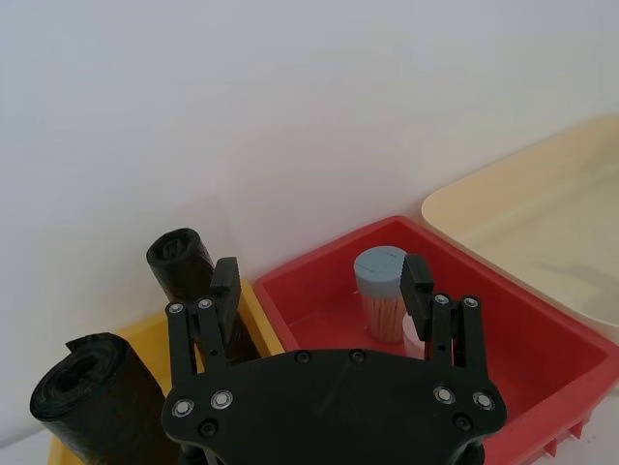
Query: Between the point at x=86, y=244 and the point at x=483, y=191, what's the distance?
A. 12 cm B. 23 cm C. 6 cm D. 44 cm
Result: D
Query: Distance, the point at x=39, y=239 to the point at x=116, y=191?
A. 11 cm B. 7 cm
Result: B
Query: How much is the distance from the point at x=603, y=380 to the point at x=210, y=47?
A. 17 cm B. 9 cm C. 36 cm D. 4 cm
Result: C
